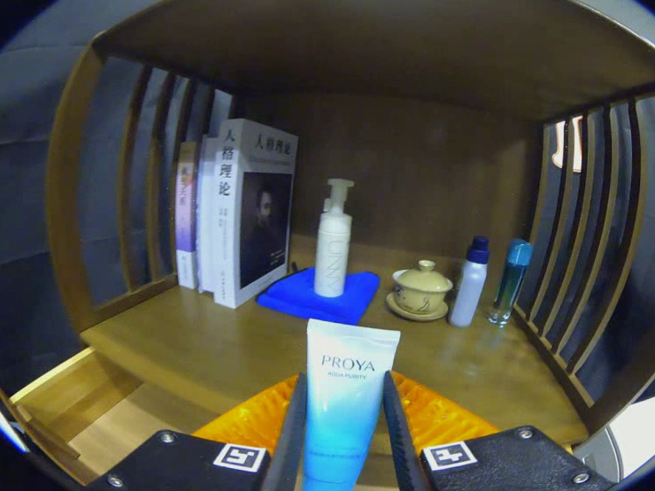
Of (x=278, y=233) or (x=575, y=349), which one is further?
(x=278, y=233)

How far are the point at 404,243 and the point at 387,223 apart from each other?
47mm

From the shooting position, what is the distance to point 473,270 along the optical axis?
0.32m

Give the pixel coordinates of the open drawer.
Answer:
(77,410)

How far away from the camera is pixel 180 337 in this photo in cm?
27.2

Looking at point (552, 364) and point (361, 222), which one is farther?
point (361, 222)

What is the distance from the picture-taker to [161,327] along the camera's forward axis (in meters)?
0.28

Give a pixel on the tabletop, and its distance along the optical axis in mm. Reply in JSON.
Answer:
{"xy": [194, 349], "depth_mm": 256}

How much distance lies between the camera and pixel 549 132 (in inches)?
12.49

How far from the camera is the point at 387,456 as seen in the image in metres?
0.14

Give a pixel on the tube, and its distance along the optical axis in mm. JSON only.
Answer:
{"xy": [345, 405], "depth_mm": 112}

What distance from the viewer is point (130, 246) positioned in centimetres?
30.4

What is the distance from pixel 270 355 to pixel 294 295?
4.44 inches

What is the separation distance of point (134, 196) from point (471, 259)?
425 mm

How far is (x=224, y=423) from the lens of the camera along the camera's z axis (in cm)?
8.1

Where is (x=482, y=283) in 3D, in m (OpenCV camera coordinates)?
(0.193, 0.053, 0.322)

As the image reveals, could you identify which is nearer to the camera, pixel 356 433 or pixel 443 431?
pixel 443 431

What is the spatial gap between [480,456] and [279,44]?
0.39 meters

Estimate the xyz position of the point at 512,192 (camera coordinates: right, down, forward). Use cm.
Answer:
(29.5, -10.1, 39.2)

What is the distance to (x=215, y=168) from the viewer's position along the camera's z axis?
1.046ft

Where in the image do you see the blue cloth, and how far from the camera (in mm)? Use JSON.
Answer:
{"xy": [314, 303], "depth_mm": 353}
